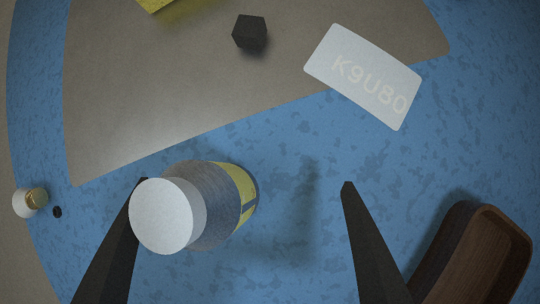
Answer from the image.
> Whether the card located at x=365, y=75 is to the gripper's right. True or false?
True.
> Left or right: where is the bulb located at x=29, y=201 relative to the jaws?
Pretty sure it's left.
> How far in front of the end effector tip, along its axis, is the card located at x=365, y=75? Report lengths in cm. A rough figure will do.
It's 8 cm.
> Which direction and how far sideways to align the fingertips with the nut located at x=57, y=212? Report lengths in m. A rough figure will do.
About 0.23 m to the left.
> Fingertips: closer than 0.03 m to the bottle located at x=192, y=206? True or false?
False.
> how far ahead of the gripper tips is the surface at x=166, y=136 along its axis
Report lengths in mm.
Still 68 mm.
